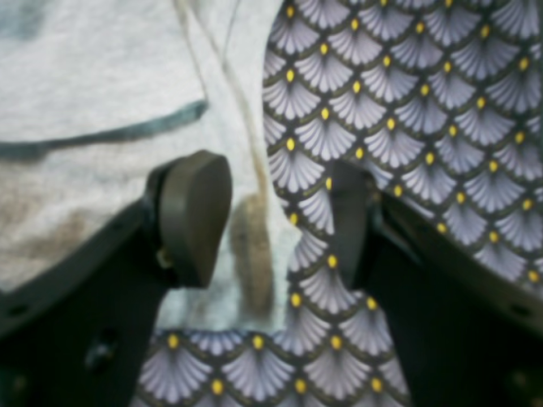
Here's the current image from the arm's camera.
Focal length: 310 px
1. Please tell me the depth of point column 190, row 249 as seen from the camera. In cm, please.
Around 8.3 cm.
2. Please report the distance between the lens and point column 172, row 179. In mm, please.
Around 82 mm.
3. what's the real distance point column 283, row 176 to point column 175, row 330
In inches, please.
Around 3.5 in.
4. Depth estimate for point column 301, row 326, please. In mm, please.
Around 149 mm.
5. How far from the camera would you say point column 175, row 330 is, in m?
Around 0.140 m.
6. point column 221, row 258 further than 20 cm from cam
No.
